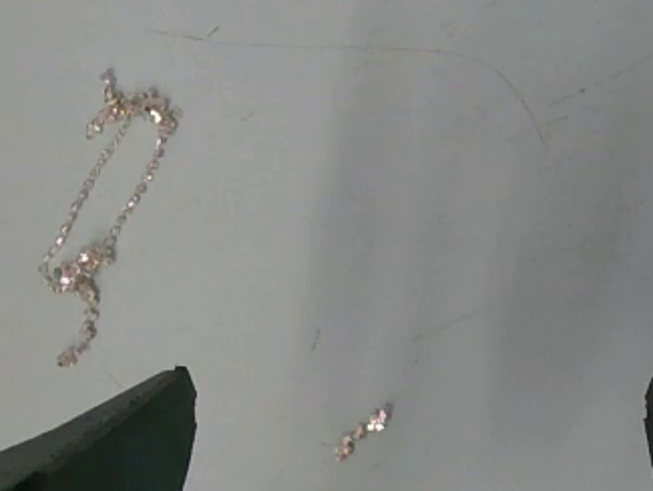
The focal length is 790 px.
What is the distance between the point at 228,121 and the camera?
1.035 ft

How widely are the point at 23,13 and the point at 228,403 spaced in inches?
7.48

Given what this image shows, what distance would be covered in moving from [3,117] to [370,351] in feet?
0.635

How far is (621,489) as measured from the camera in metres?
0.248

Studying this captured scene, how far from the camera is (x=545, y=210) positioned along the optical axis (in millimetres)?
265

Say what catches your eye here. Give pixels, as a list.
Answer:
- thin chain [105,204]

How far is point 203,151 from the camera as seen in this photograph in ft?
1.046

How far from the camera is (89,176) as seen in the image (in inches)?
13.37

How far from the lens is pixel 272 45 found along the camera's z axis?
0.310m

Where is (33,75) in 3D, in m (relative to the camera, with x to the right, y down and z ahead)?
(-0.123, -0.071, 0.354)

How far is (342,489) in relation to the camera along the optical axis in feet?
0.942

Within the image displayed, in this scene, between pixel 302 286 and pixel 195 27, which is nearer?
pixel 302 286

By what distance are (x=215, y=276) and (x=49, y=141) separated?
0.098 meters

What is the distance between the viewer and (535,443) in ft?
0.855

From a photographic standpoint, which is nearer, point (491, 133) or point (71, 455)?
point (71, 455)

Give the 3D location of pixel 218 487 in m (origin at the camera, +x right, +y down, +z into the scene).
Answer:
(-0.042, 0.094, 0.308)

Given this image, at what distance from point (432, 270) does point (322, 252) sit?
0.043m

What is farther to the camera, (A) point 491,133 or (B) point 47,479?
(A) point 491,133
